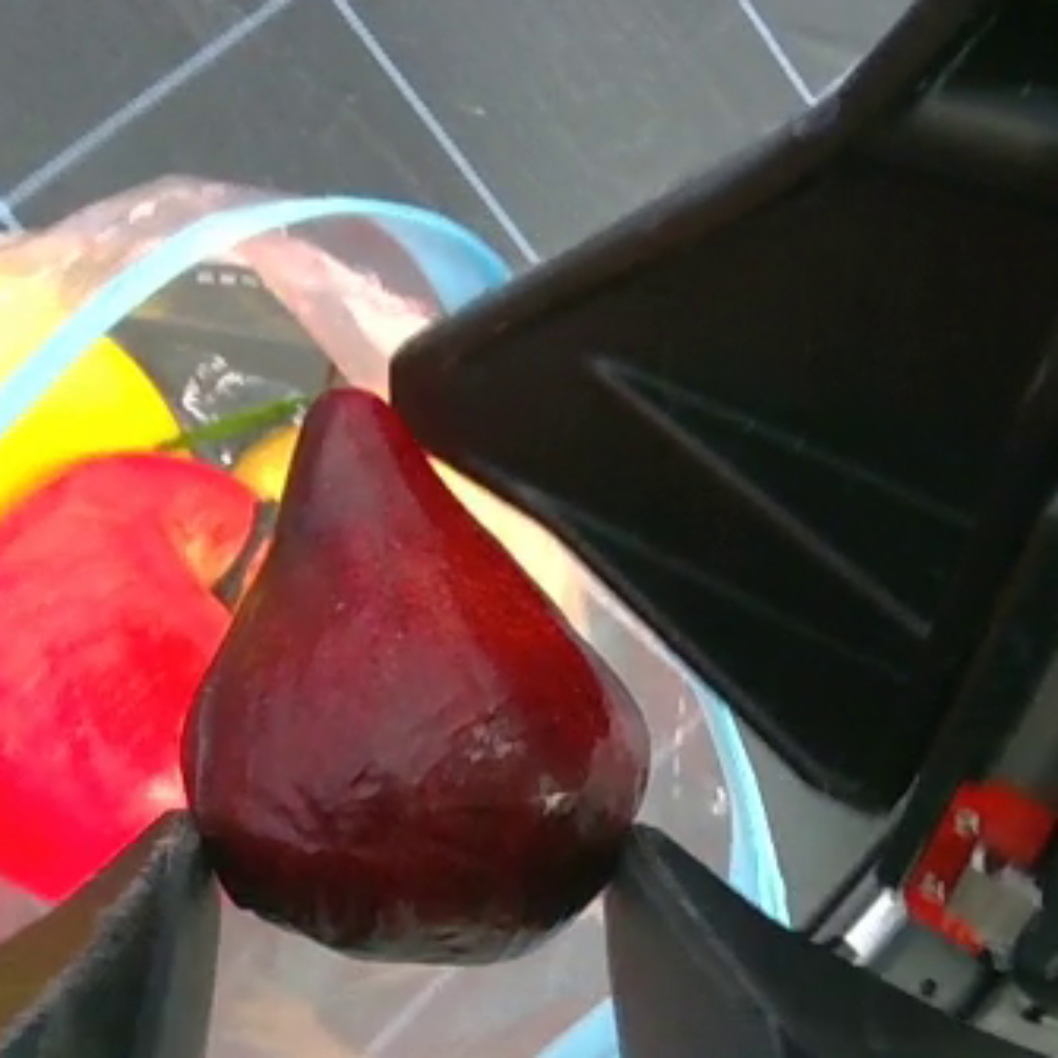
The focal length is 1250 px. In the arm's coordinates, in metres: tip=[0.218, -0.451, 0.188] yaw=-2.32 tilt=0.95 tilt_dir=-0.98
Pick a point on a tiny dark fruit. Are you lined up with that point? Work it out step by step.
Tiny dark fruit: pixel (415, 762)
Going straight down, the gripper lands at: (414, 850)
Gap right in the picture ≈ -0.009 m
Gap up in the picture ≈ 0.011 m
Picture right, in the arm's axes = (cos(yaw), sin(yaw)) = (cos(-2.32), sin(-2.32)) = (-0.681, -0.732)
Picture up, in the arm's axes = (-sin(yaw), cos(yaw)) = (0.732, -0.681)
Move = gap right · picture right + gap up · picture up = -0.009 · (-0.681, -0.732) + 0.011 · (0.732, -0.681) = (0.014, -0.001) m
Target = tip + move = (0.218, -0.451) + (0.014, -0.001) = (0.232, -0.452) m
Length of the move = √(0.014² + (-0.001)²) = 0.014 m
Lined up (within 0.02 m)? 0.014 < 0.02, so yes
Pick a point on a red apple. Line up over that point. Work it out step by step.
Red apple: pixel (77, 620)
Going straight down, the gripper lands at: (414, 850)
Gap right in the picture ≈ -0.036 m
Gap up in the picture ≈ 0.032 m
Picture right, in the arm's axes = (cos(yaw), sin(yaw)) = (cos(-2.32), sin(-2.32)) = (-0.681, -0.732)
Picture up, in the arm's axes = (-sin(yaw), cos(yaw)) = (0.732, -0.681)
Move = gap right · picture right + gap up · picture up = -0.036 · (-0.681, -0.732) + 0.032 · (0.732, -0.681) = (0.048, 0.005) m
Target = tip + move = (0.218, -0.451) + (0.048, 0.005) = (0.266, -0.446) m
Length of the move = √(0.048² + 0.005²) = 0.048 m
Lined up to begin with (within 0.02 m)? 0.048 ≥ 0.02, so no
